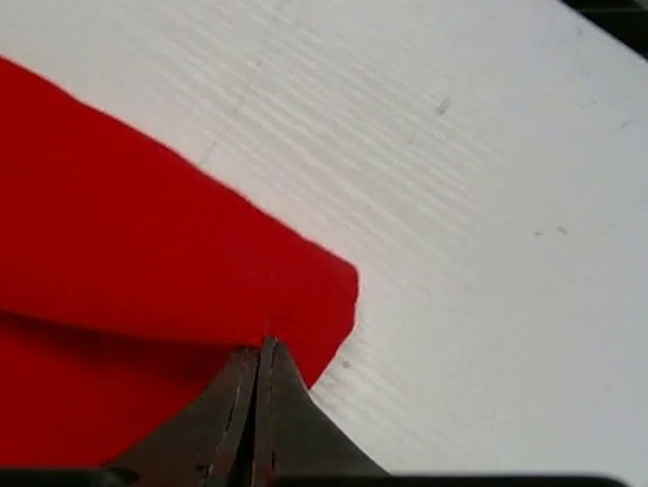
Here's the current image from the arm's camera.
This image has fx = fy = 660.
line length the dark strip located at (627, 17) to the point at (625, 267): 4.5 inches.
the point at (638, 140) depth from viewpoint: 10.4 inches.
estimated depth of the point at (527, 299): 9.5 inches.
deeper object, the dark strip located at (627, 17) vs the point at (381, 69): The dark strip located at (627, 17).
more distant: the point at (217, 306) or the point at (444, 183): The point at (444, 183).
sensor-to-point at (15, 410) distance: 7.7 inches.
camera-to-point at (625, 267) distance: 9.9 inches.
